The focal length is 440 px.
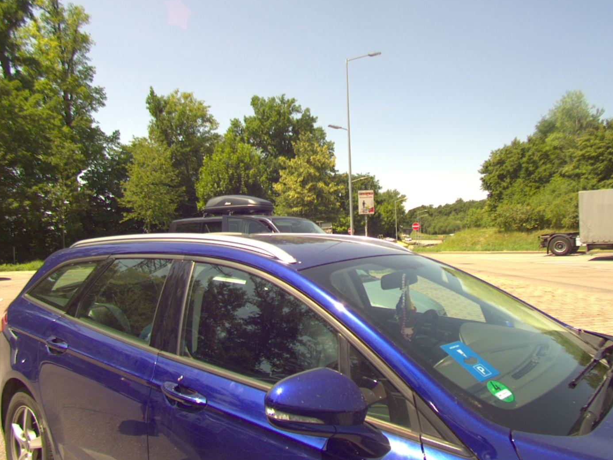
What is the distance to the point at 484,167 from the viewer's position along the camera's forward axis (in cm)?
5065

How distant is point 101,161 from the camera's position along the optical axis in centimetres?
3827

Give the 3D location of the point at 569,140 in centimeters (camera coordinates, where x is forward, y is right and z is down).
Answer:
(4511, 2589, -859)

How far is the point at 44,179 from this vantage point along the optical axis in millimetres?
26418

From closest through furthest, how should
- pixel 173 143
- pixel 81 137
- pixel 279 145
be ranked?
pixel 81 137, pixel 173 143, pixel 279 145

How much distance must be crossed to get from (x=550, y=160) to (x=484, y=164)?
22.4 feet

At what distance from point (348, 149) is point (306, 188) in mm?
4952

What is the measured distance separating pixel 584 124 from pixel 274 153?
137ft

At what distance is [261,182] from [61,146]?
14718mm

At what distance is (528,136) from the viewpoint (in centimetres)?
5064

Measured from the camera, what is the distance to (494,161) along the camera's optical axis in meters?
49.0

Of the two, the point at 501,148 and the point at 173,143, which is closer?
the point at 173,143

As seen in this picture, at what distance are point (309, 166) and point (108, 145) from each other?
85.8ft

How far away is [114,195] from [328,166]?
2131 cm

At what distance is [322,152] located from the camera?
967 inches

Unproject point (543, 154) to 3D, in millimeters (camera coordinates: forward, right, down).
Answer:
(49998, 25956, -8054)

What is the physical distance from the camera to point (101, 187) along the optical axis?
36531 millimetres

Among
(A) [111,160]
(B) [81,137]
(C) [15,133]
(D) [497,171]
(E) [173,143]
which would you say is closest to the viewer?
(C) [15,133]

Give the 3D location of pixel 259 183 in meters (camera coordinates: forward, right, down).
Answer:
(35.72, -3.87, -3.69)

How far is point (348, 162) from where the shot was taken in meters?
27.2

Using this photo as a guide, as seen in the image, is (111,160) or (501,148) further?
(501,148)

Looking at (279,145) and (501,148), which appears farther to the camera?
(279,145)

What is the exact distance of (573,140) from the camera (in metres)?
45.2
